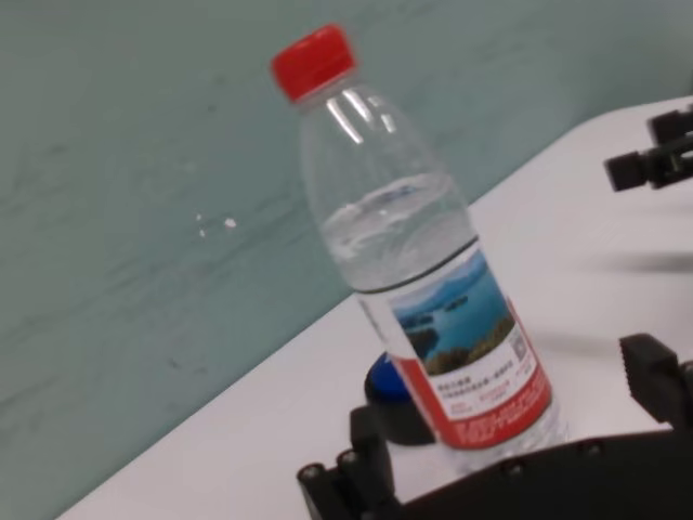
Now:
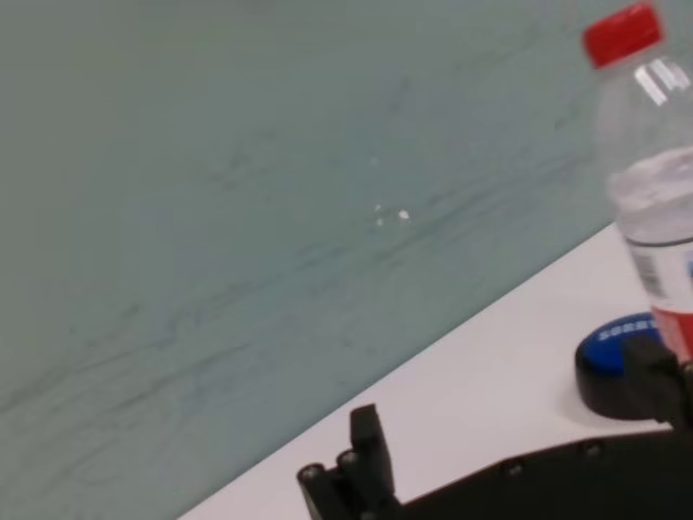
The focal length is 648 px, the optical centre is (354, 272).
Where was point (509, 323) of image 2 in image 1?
[346, 330]
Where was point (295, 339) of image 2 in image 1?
[108, 367]
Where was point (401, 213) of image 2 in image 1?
[227, 222]
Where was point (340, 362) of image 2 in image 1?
[166, 385]
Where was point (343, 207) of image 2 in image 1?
[157, 220]
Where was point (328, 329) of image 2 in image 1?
[149, 353]
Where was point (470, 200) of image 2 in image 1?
[307, 202]
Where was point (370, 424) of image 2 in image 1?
on the gripper
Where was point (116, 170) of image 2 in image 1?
out of view
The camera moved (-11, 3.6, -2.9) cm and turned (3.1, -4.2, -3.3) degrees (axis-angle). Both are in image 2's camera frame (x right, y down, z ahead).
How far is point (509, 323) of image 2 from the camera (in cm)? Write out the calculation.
Match in image 1: (346, 330)
Lens distortion: small
With the camera's turn undone = (346, 330) rotated by (-3.1, 4.2, 3.3) degrees = (389, 366)
Shift in x = 389 − 509 = -120 px
Pixels from centre = 389 − 354 = 35 px
Depth = (focal length × move right − pixels from centre × move ahead) ÷ shift = (648 × (-11) − 35 × (-2.9)) ÷ (-120) = (-7128 − (-101.5)) ÷ (-120) = -7026.5 ÷ (-120) = 58.6 cm
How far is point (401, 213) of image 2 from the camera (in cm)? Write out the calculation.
Match in image 1: (227, 222)
Lens distortion: small
With the camera's turn undone = (227, 222) rotated by (-3.1, 4.2, 3.3) degrees = (278, 252)
Shift in x = 278 − 401 = -123 px
Pixels from centre = 278 − 354 = -76 px
Depth = (focal length × move right − pixels from centre × move ahead) ÷ shift = (648 × (-11) − (-76) × (-2.9)) ÷ (-123) = (-7128 − 220.4) ÷ (-123) = -7348.4 ÷ (-123) = 59.7 cm
